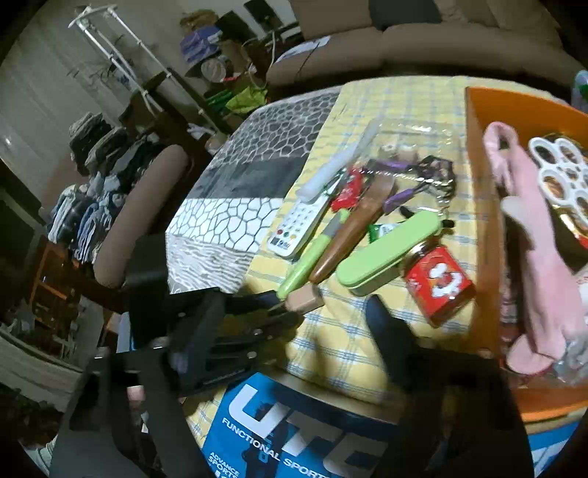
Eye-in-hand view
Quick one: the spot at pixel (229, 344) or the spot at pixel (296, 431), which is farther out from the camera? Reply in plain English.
The spot at pixel (229, 344) is the more distant one.
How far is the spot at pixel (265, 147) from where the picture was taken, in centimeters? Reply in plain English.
Its depth is about 45.4 cm.
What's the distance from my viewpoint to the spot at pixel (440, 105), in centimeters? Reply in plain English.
Estimated at 28.0 cm.
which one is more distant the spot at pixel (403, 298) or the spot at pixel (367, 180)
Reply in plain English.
My answer is the spot at pixel (367, 180).
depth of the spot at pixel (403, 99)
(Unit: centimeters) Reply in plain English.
Its depth is about 33.1 cm.
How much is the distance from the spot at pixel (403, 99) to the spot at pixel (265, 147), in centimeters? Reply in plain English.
It comes to 30.0 cm.
